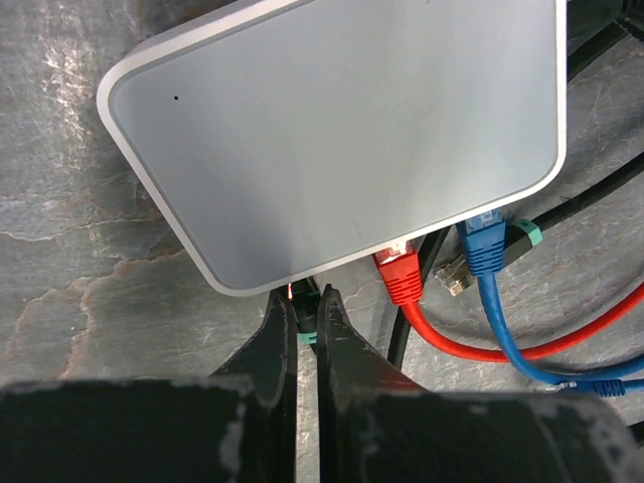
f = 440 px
<question>What's the 3D distance point [638, 421] to point [215, 199] in centimeters?</question>
<answer>37 cm or so.</answer>
<question>What's the 3D distance point [558, 370] to point [609, 315] in centimeters?</question>
<answer>4 cm or so.</answer>
<question>What's the 3D distance point [331, 360] to point [139, 116] in centimeters?</question>
<answer>7 cm or so.</answer>
<question>At what distance from the camera does point [139, 116] appear in centimeters?</question>
<answer>It's roughly 9 cm from the lens.</answer>
<question>Ranking point [215, 199] and point [609, 315] by distance from the camera, which comes out farther?</question>
<answer>I think point [609, 315].</answer>
<question>Need depth of point [547, 198] from the camera. Use centimeters.</question>
<answer>Looks like 18 cm.</answer>
<question>I'm trying to figure out if point [558, 370] or point [331, 360] is closer to the camera. Which?</question>
<answer>Should be point [331, 360].</answer>
